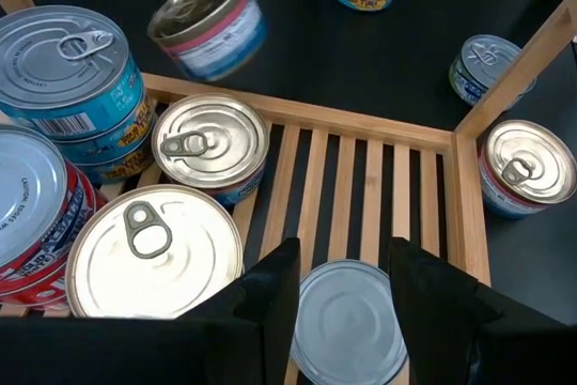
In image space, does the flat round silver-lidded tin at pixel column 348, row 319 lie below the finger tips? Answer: yes
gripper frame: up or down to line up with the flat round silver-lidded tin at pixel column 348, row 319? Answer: down
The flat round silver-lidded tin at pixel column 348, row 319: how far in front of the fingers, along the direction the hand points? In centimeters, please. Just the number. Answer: 8.7
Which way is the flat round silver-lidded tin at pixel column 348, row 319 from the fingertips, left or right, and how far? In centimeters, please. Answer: right by 1.3
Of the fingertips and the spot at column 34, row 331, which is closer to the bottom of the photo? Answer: the spot at column 34, row 331
